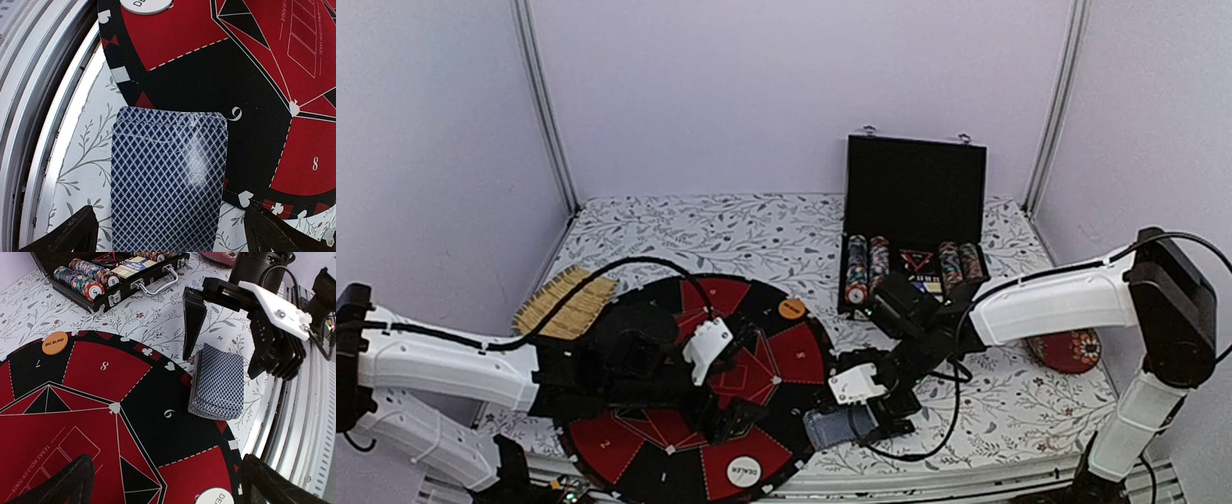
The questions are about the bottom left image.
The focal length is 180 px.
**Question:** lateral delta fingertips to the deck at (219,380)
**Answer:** Right 6.2 centimeters.

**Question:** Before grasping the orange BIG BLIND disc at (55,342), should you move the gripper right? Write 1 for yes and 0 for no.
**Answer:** 0

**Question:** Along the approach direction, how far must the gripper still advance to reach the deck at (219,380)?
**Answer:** 12.0 centimeters.

